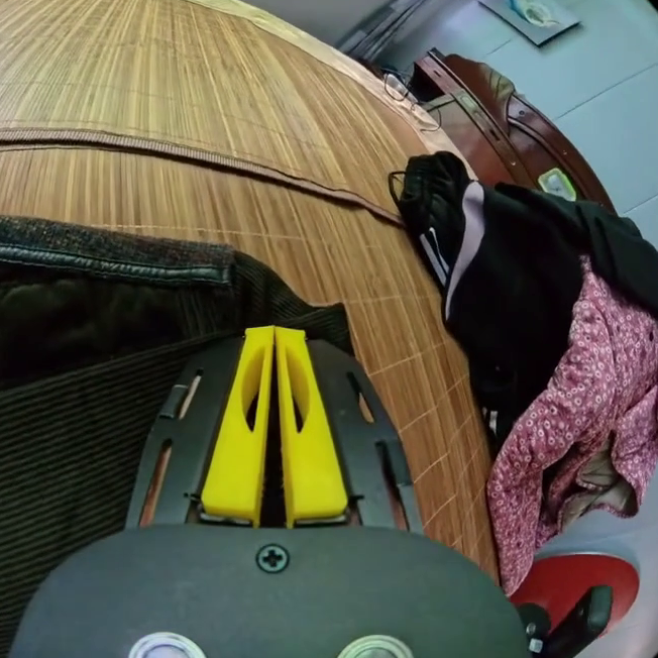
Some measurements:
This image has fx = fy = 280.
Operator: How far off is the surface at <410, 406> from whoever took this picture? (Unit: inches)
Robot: Approximately 9.8 in.
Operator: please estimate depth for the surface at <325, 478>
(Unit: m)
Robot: It's 0.067 m away.
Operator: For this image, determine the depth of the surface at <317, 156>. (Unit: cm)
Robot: I'd estimate 27.9 cm.
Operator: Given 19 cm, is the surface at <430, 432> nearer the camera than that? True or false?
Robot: False.
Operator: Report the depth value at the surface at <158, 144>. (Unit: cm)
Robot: The camera is 14.5 cm from the surface at <158, 144>.
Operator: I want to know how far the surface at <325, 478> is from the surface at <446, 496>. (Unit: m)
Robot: My estimate is 0.268 m.
